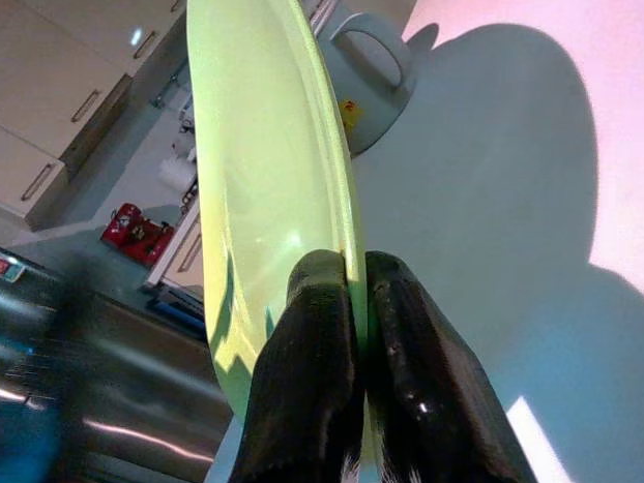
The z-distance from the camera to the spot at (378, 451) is 7.3 cm.
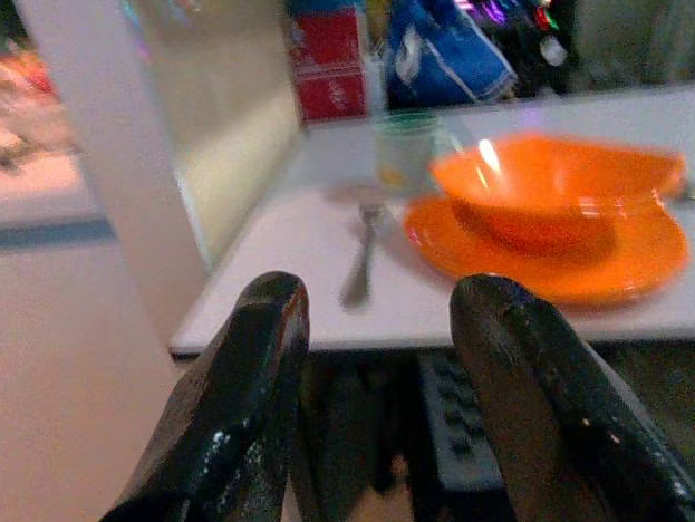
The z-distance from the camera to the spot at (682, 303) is 32.8 cm.
